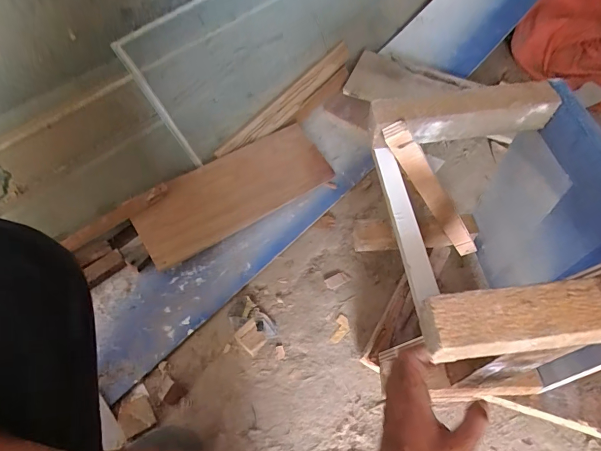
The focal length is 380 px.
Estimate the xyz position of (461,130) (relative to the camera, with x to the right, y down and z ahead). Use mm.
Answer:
(181, -107, 422)

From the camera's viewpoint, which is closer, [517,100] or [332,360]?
[517,100]

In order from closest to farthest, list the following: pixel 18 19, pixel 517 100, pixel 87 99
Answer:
pixel 517 100, pixel 18 19, pixel 87 99

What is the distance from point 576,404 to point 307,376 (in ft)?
1.194

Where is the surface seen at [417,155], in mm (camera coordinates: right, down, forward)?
(131, -79, 422)

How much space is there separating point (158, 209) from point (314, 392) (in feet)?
1.323

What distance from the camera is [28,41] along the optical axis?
55.0cm

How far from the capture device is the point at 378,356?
1.787ft

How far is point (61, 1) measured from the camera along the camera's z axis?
51.7 centimetres

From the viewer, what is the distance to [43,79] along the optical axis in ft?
1.948

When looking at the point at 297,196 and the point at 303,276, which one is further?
the point at 297,196

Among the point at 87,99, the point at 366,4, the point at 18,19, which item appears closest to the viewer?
the point at 18,19

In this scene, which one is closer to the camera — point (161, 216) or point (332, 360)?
point (332, 360)

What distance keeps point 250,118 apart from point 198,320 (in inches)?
17.01

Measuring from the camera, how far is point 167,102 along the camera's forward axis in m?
0.692

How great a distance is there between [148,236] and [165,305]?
127 mm

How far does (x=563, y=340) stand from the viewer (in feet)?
0.917

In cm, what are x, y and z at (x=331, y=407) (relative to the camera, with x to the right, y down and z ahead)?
(4.6, 26.6, 54.9)

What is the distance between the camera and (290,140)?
2.504 ft

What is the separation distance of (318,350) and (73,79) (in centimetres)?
60.0

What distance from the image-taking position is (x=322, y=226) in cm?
72.4

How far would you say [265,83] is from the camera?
0.855 m

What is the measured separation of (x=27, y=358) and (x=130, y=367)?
0.320 meters
